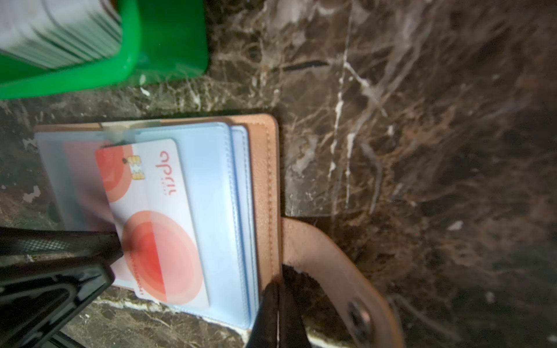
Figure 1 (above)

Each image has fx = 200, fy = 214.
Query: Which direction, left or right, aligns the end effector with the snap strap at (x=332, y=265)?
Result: Right.
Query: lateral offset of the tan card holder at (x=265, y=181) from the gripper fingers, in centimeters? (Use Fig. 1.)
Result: Left by 0.5 centimeters.
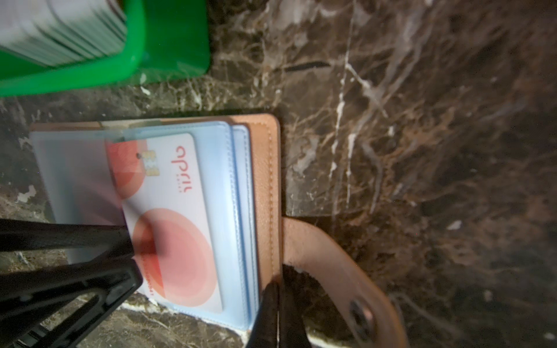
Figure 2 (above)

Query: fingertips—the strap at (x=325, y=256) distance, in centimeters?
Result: 3.2 centimeters.
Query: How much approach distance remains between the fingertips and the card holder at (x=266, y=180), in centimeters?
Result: 0.9 centimeters.
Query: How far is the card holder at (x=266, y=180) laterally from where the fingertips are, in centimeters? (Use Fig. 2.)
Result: Left by 0.4 centimeters.
